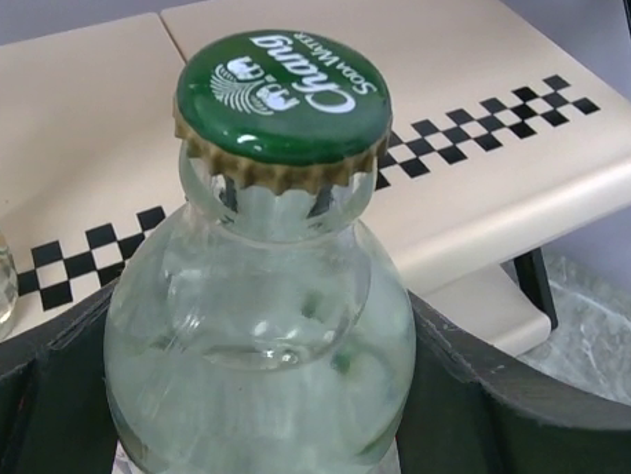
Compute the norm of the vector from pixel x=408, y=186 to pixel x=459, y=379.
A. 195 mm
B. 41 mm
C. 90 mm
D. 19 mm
A. 195 mm

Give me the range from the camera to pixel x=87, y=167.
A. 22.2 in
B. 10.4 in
B. 10.4 in

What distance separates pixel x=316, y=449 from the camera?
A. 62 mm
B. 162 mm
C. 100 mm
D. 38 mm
C. 100 mm

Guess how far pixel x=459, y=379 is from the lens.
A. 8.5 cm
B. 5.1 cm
A. 8.5 cm

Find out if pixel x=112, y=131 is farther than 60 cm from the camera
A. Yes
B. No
B. No

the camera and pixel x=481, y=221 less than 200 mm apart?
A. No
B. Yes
A. No

